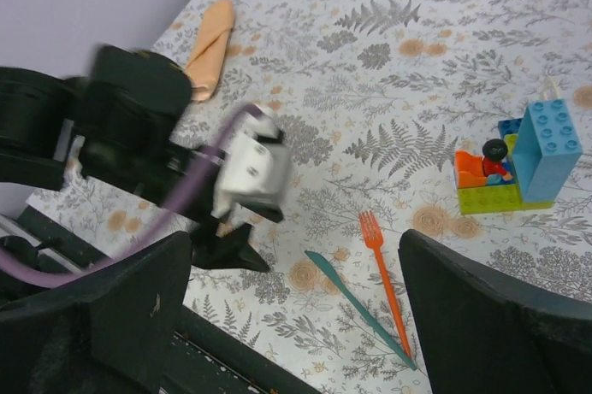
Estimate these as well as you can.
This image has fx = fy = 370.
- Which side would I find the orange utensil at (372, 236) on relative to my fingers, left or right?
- Right.
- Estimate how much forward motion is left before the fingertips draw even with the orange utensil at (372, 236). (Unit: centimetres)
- 17.6 centimetres.
